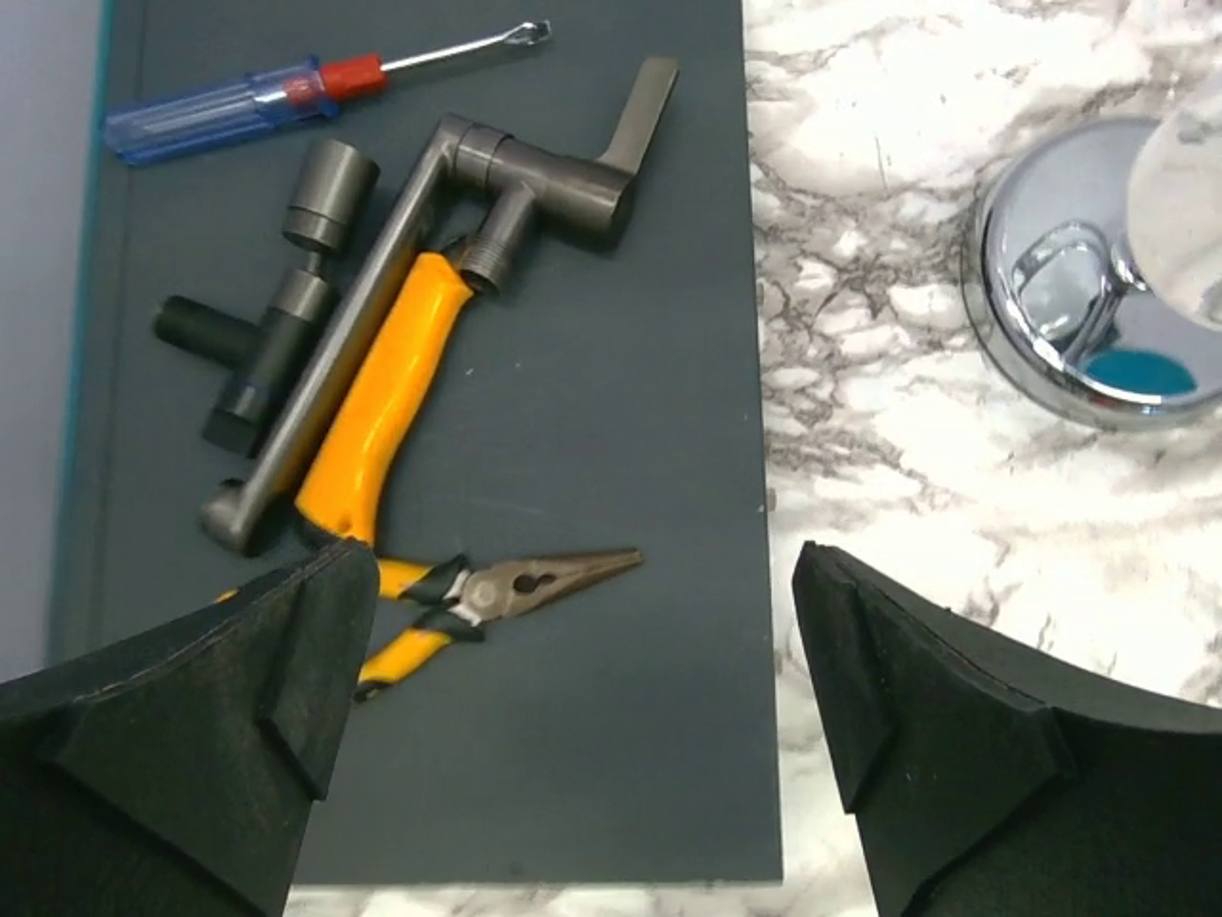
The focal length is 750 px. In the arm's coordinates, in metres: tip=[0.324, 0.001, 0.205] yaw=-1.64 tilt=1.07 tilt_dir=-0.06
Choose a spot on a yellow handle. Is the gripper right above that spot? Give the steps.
Yellow handle: pixel (340, 491)
Going straight down, the gripper lands at: (602, 589)
Error right in the picture: about -0.098 m
Error up in the picture: about 0.035 m
Picture right, in the arm's axes = (cos(yaw), sin(yaw)) = (cos(-1.64), sin(-1.64)) = (-0.069, -0.998)
Picture up, in the arm's axes = (-sin(yaw), cos(yaw)) = (0.998, -0.069)
Move = error right * picture right + error up * picture up = -0.098 * (-0.069, -0.998) + 0.035 * (0.998, -0.069) = (0.042, 0.095) m
Goal = tip + move = (0.324, 0.001) + (0.042, 0.095) = (0.366, 0.096) m
Length of the move = sqrt(0.042^2 + 0.095^2) = 0.104 m
Lined up (within 0.02 m)? 0.104 >= 0.02, so no
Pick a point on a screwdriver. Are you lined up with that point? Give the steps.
Screwdriver: pixel (239, 109)
Going straight down, the gripper lands at: (602, 589)
Error right in the picture: about -0.153 m
Error up in the picture: about 0.198 m
Picture right, in the arm's axes = (cos(yaw), sin(yaw)) = (cos(-1.64), sin(-1.64)) = (-0.069, -0.998)
Picture up, in the arm's axes = (-sin(yaw), cos(yaw)) = (0.998, -0.069)
Move = error right * picture right + error up * picture up = -0.153 * (-0.069, -0.998) + 0.198 * (0.998, -0.069) = (0.208, 0.139) m
Goal = tip + move = (0.324, 0.001) + (0.208, 0.139) = (0.532, 0.140) m
Length of the move = sqrt(0.208^2 + 0.139^2) = 0.250 m
Lined up (within 0.02 m)? 0.250 >= 0.02, so no
